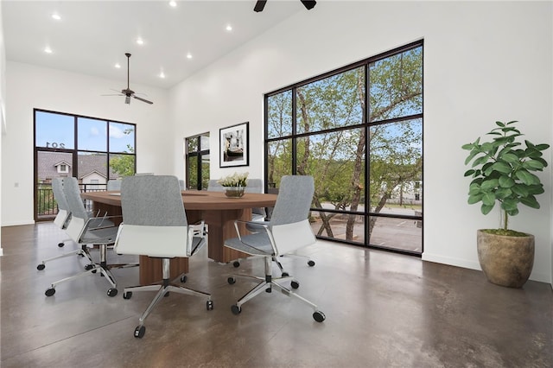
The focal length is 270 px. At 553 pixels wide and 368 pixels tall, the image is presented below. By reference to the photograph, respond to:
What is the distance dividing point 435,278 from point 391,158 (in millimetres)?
1734

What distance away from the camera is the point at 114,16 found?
4664mm

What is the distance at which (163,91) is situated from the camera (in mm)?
8562

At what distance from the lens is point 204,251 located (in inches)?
144

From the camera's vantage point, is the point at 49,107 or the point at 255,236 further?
the point at 49,107

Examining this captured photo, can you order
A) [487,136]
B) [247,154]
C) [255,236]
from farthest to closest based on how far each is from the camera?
[247,154] > [487,136] > [255,236]

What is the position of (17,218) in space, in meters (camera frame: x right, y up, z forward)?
(-6.07, -0.82, 6.22)

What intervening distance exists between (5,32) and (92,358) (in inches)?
264

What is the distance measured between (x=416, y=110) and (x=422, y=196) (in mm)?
1143

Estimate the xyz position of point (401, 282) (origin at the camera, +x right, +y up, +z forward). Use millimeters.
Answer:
(1202, -944, 2555)

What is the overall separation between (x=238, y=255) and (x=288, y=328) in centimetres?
161

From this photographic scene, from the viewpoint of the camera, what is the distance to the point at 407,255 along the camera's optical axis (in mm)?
3475

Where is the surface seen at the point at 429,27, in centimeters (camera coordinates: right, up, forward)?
(186, 191, 322)

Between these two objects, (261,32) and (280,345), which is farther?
(261,32)

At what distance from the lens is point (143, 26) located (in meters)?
4.95

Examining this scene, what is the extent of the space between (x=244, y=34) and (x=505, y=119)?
15.3 ft

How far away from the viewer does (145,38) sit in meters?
5.36

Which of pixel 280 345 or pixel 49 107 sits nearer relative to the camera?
pixel 280 345

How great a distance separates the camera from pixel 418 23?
3.32m

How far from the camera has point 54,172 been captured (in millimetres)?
6914

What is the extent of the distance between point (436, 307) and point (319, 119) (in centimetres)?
337

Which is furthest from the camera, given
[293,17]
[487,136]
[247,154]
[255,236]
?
[247,154]

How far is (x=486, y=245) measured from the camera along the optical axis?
98.3 inches
